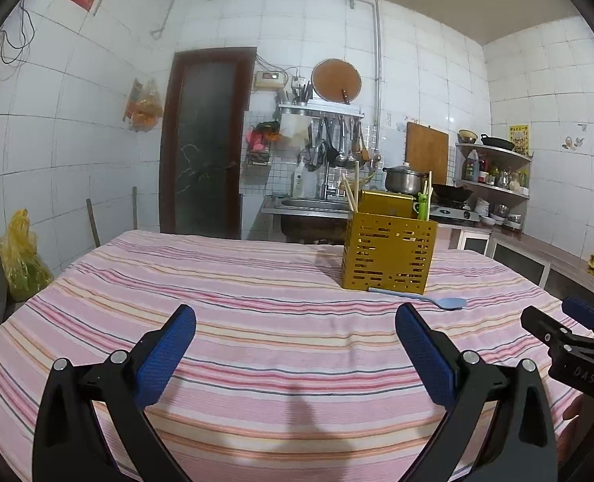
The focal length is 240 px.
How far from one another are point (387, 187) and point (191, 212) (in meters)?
1.384

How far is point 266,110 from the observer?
1.499 m

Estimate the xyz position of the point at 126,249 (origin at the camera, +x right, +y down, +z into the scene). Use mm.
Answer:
(-366, 20, 428)

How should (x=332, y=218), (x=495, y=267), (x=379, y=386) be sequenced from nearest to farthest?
(x=379, y=386) → (x=495, y=267) → (x=332, y=218)

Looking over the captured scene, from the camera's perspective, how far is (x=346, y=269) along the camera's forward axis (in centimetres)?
38.9

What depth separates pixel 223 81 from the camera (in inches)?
55.82

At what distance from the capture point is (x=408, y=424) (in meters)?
0.144

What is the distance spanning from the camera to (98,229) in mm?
1138

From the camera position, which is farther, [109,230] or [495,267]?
[109,230]

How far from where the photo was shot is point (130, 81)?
3.748 feet

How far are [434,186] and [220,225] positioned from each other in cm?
158.0

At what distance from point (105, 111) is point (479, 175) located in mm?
2804

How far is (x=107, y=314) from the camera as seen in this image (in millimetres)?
227

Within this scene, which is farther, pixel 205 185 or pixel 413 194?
pixel 205 185

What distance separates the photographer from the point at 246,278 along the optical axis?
39.3cm

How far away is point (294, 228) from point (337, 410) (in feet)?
3.680

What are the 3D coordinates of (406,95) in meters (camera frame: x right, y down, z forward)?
(0.872, -1.152, 1.539)

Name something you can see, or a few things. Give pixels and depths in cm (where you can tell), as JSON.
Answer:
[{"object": "yellow bag", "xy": [19, 256]}, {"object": "sink counter", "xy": [306, 207]}, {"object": "green utensil", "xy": [423, 203], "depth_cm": 40.9}, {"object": "light blue spoon", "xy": [424, 299], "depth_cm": 35.0}, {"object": "gold perforated utensil holder", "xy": [389, 256], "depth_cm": 37.6}]
